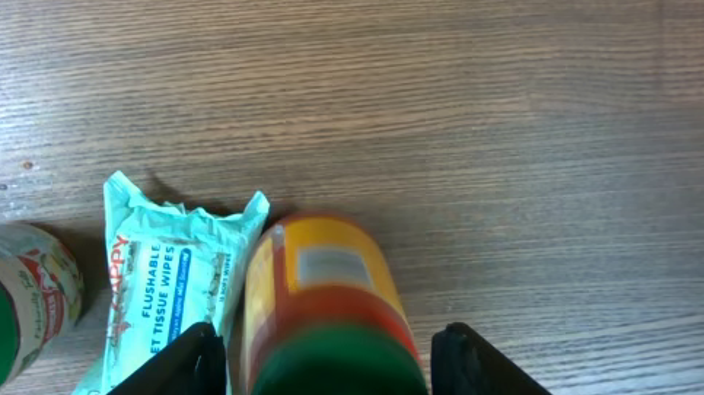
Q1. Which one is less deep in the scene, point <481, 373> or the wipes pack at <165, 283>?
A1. Point <481, 373>.

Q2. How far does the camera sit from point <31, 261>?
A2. 19 cm.

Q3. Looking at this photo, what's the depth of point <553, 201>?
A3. 26 cm.

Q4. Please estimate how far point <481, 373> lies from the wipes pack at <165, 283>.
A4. 16 cm.

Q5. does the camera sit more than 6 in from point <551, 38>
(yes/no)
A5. Yes.

